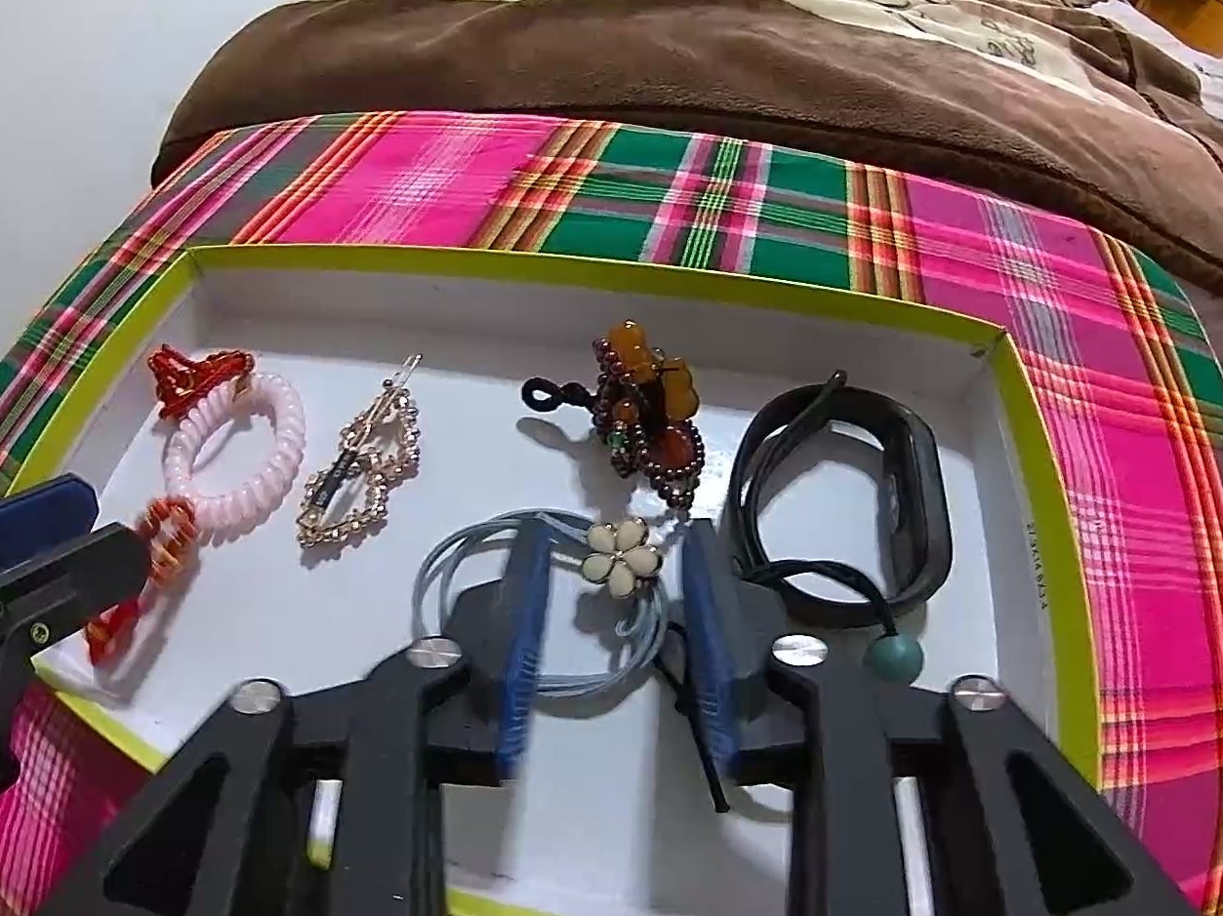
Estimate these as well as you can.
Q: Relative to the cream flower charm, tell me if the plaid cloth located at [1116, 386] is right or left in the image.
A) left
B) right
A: B) right
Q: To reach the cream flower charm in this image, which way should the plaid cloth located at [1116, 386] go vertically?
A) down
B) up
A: A) down
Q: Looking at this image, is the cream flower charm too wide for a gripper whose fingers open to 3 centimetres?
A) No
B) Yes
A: A) No
